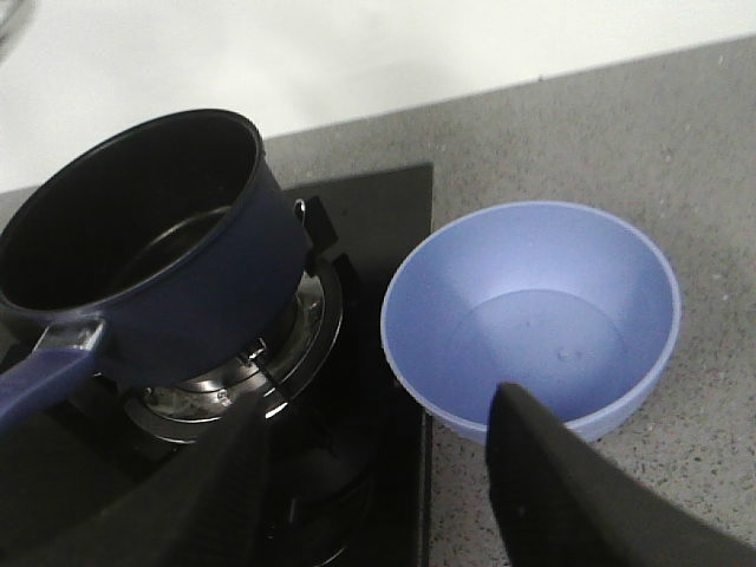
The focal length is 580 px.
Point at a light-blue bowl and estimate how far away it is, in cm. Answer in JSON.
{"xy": [547, 295], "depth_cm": 36.5}
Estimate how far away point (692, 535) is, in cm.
6.5
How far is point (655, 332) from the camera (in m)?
0.293
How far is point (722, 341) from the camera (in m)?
0.329
